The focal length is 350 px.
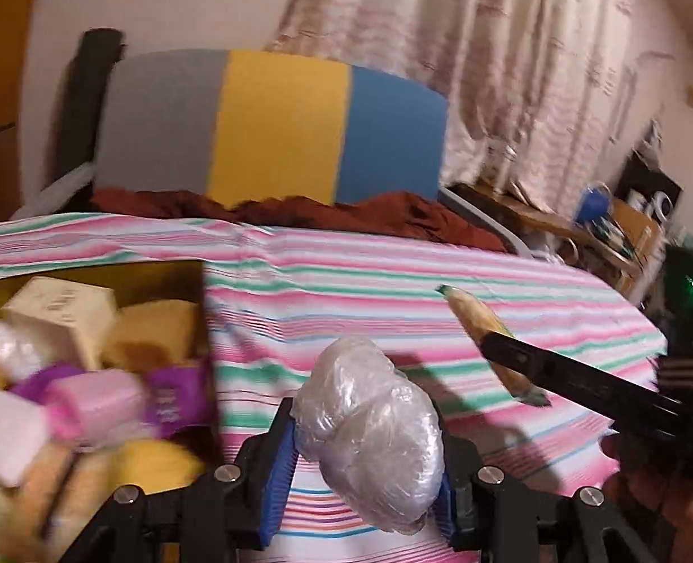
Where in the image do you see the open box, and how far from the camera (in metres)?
(157, 275), 0.280 metres

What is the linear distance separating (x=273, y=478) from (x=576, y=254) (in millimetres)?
1500

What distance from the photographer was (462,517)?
0.060 m

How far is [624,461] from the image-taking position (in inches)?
4.78

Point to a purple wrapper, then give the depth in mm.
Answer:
(169, 394), 186 mm

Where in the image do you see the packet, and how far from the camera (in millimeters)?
(478, 317), 236 millimeters

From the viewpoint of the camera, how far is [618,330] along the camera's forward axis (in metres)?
0.518

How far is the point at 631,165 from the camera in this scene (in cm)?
172.4

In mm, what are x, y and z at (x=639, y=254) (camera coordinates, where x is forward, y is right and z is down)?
(1554, 1782, -224)

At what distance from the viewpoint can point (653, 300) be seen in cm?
190.1

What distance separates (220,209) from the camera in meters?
0.565

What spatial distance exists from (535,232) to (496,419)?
3.800 ft

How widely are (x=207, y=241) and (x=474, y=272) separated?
1.368 feet

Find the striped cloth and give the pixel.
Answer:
(473, 284)

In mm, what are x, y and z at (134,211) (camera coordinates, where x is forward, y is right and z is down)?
(509, -365, -129)

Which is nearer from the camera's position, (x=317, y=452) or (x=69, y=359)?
(x=317, y=452)

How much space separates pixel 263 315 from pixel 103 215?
13.57 inches

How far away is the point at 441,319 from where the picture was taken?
1.302ft

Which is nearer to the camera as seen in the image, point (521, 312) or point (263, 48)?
point (521, 312)

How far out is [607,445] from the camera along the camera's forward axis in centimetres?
14.1

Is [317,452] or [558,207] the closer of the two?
[317,452]
